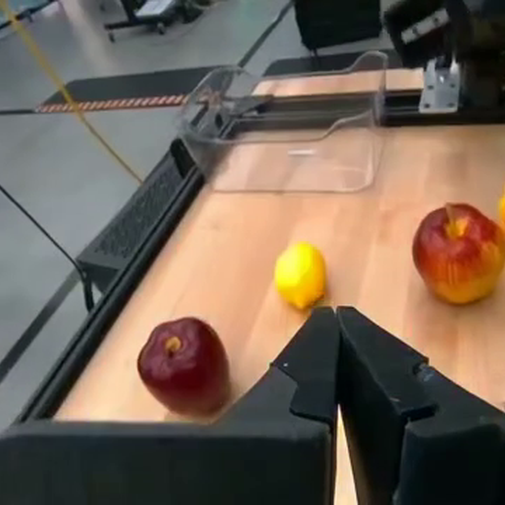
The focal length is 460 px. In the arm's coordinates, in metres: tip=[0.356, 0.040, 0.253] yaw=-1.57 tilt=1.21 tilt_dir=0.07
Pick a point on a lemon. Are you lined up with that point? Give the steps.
Lemon: at (299, 272)
Going straight down, the gripper lands: below the picture
Gap right in the picture: about -0.043 m
Gap up in the picture: about 0.244 m
Picture right, in the arm's axes = (cos(yaw), sin(yaw)) = (cos(-1.57), sin(-1.57)) = (0.001, -1.000)
Picture up, in the arm's axes = (-sin(yaw), cos(yaw)) = (1.000, 0.001)
Move = gap right * picture right + gap up * picture up = -0.043 * (0.001, -1.000) + 0.244 * (1.000, 0.001) = (0.244, 0.043) m
Target = tip + move = (0.356, 0.040) + (0.244, 0.043) = (0.600, 0.083) m
Length of the move = sqrt(0.244^2 + 0.043^2) = 0.248 m
Lined up (within 0.02 m)? 0.248 >= 0.02, so no
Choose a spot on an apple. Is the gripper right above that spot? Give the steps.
Apple: at (459, 239)
Going straight down, the gripper lands: below the picture
Gap right in the picture: about 0.095 m
Gap up in the picture: about 0.216 m
Picture right, in the arm's axes = (cos(yaw), sin(yaw)) = (cos(-1.57), sin(-1.57)) = (0.001, -1.000)
Picture up, in the arm's axes = (-sin(yaw), cos(yaw)) = (1.000, 0.001)
Move = gap right * picture right + gap up * picture up = 0.095 * (0.001, -1.000) + 0.216 * (1.000, 0.001) = (0.216, -0.095) m
Target = tip + move = (0.356, 0.040) + (0.216, -0.095) = (0.572, -0.055) m
Length of the move = sqrt(0.216^2 + (-0.095)^2) = 0.236 m
Lined up (within 0.02 m)? 0.236 >= 0.02, so no
